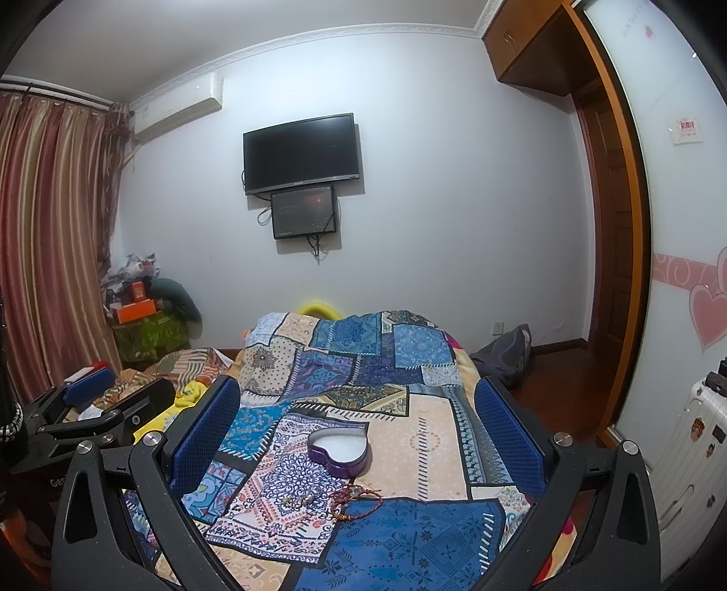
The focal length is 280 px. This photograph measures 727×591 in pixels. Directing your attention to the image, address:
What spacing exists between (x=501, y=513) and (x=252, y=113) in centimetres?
223.0

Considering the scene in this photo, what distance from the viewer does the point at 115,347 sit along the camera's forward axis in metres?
1.453

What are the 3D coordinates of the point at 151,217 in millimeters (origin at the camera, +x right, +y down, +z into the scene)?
(-1616, -663, 1754)

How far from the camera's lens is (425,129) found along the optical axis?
150.9 centimetres

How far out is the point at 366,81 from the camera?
1.452 m

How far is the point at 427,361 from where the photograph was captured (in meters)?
0.879

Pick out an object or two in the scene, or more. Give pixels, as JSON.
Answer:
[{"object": "white suitcase", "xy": [690, 454]}, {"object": "red beaded bracelet", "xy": [357, 498]}]

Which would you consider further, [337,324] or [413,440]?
[337,324]

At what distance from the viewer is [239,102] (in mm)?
1527

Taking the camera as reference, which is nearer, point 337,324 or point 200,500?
point 200,500

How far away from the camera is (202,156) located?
1634mm

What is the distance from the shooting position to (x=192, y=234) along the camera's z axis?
1.765 m

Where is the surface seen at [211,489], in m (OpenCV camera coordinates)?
(-0.220, 0.291, 0.319)

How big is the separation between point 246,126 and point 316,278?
120.2 cm

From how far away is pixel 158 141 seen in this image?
5.296 feet

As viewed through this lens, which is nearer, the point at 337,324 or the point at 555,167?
the point at 337,324

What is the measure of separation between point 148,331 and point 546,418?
7.903 ft

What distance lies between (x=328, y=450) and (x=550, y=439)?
15.77 inches
